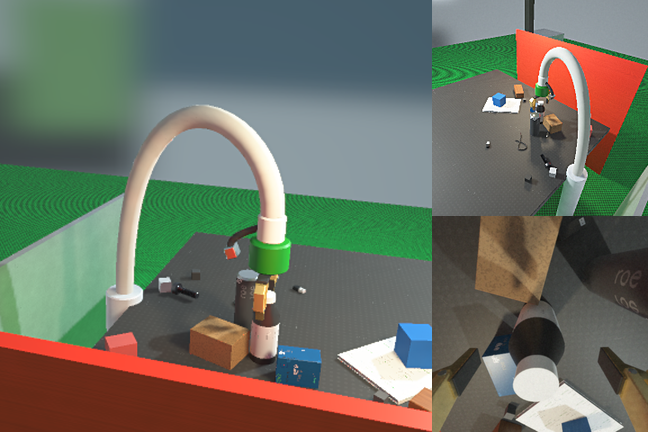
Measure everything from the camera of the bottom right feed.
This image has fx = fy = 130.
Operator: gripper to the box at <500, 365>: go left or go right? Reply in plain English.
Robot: Should be left.
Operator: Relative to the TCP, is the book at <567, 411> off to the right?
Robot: Yes
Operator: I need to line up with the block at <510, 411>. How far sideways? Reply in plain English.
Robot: Maybe 2.7 inches left.
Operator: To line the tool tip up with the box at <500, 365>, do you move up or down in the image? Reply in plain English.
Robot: Shift down, then it points at the box at <500, 365>.
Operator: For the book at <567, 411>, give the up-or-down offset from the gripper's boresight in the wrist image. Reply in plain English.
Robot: Roughly 9.4 inches down.
